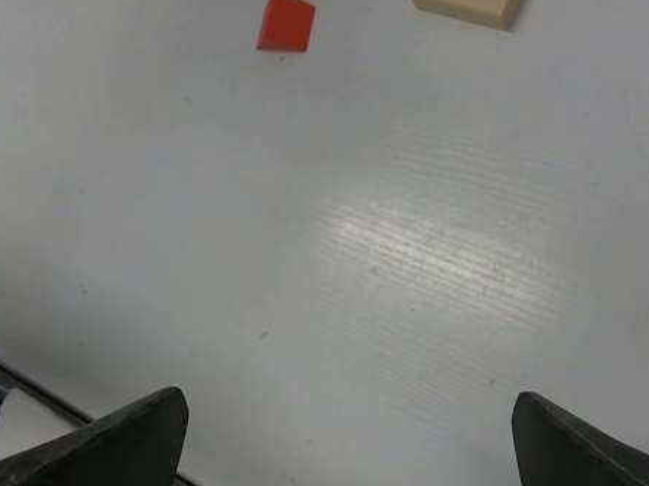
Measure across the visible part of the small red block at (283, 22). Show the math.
Physical size ≈ 3.1 cm
Edges: (263, 18), (311, 29)
Apparent size = √((311 - 263)² + (29 - 18)²) = 49 px
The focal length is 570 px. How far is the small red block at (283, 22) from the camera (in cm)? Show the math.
Depth = focal length × physical size / apparent size = 570 × 3.1 / 49 = 36.1 cm
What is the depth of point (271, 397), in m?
0.35
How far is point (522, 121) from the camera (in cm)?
30.3
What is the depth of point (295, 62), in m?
0.36
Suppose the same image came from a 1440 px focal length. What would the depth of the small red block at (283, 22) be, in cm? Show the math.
Depth = focal length × physical size / apparent size = 1440 × 3.1 / 49 = 91.1 cm
